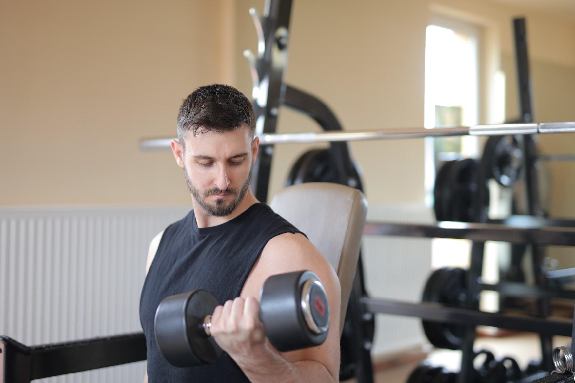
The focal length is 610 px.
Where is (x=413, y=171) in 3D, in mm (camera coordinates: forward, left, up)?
(4214, -867, 140)

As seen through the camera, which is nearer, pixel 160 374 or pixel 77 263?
pixel 160 374

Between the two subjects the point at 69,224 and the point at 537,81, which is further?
the point at 537,81

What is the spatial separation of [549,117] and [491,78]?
40.0 inches

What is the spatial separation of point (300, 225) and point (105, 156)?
59.5 inches

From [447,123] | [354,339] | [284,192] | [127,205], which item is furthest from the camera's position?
[447,123]

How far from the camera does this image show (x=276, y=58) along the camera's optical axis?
80.3 inches

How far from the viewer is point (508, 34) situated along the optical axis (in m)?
4.93

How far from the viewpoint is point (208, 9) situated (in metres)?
3.10

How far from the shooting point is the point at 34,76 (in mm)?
2484

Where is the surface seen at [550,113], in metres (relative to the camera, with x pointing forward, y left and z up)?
(5.50, -2.36, 0.70)

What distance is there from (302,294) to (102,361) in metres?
0.72

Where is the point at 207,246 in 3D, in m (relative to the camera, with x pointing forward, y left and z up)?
(1.26, 0.16, -0.11)

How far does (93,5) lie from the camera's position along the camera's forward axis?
8.74 feet

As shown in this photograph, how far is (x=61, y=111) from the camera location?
2.56 metres

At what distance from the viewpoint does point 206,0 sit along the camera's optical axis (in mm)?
3083

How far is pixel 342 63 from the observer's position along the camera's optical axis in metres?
3.73

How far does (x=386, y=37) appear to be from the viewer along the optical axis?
3961 mm

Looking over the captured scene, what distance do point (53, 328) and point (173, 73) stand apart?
129 cm

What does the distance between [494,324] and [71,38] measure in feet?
6.63

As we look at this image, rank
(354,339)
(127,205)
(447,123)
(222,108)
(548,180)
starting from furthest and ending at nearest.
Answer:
(548,180) → (447,123) → (127,205) → (354,339) → (222,108)

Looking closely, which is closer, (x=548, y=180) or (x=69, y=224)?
(x=69, y=224)

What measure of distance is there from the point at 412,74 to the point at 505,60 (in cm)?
125
